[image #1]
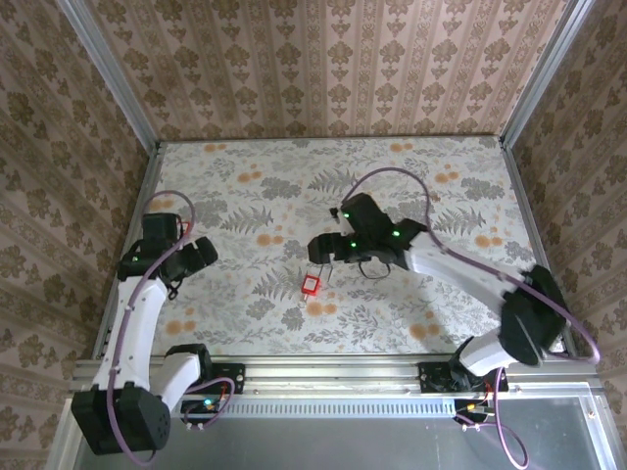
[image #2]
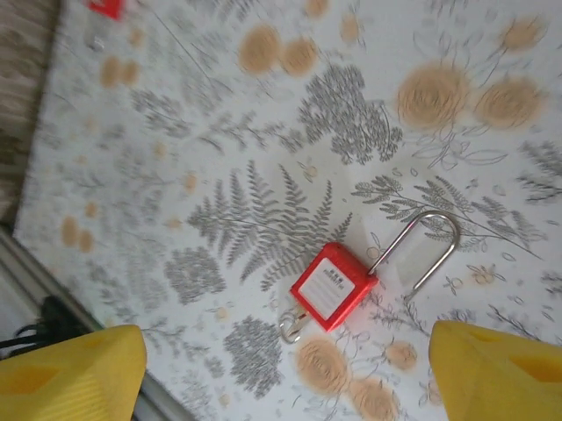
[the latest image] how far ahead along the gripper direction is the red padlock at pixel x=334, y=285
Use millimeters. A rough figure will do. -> 108mm
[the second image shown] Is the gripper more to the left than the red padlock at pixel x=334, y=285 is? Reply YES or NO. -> YES
